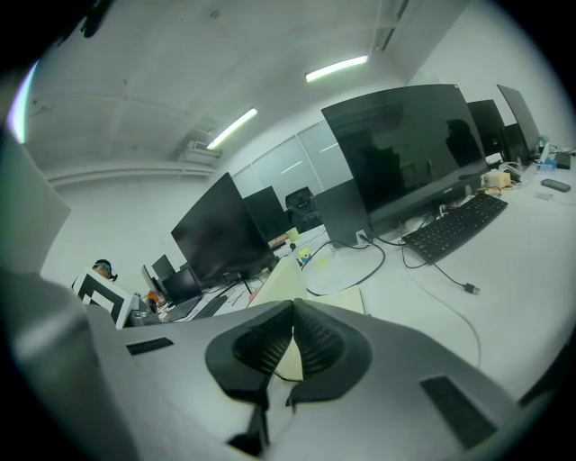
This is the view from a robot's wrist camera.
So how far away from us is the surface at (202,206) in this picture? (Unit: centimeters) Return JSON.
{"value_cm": 54.2}
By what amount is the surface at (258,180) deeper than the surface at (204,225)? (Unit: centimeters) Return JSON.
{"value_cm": 269.5}
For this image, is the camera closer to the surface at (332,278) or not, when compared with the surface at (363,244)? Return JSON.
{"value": true}
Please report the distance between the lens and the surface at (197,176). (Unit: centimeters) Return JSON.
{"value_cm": 333.7}
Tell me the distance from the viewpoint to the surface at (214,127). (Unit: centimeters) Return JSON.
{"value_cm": 265.7}
